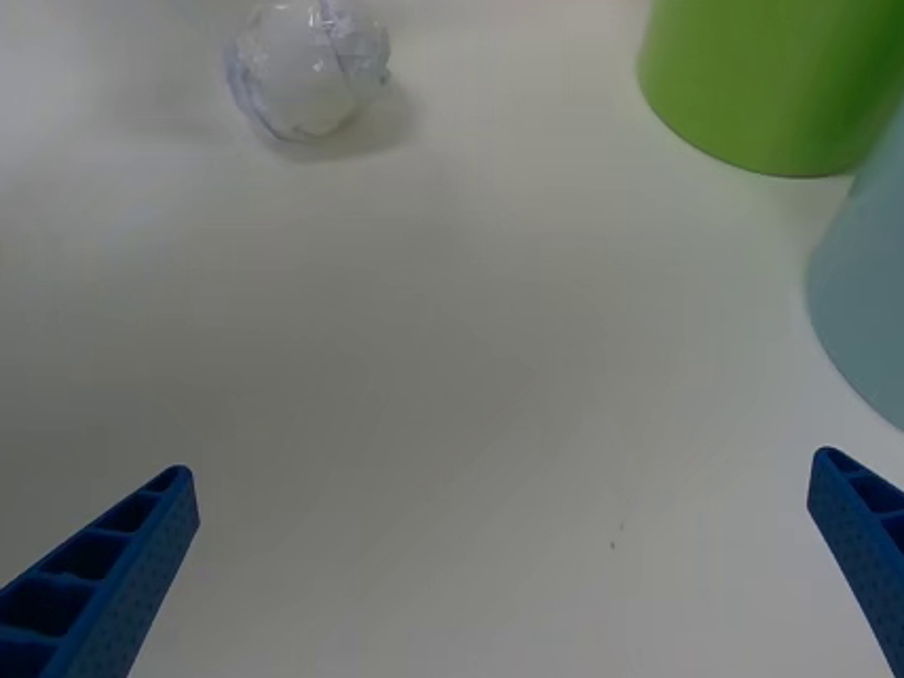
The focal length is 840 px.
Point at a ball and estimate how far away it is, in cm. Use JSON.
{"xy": [311, 66], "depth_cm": 37.2}
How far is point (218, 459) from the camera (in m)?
0.307
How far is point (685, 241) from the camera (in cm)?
40.5
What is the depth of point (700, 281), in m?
0.389
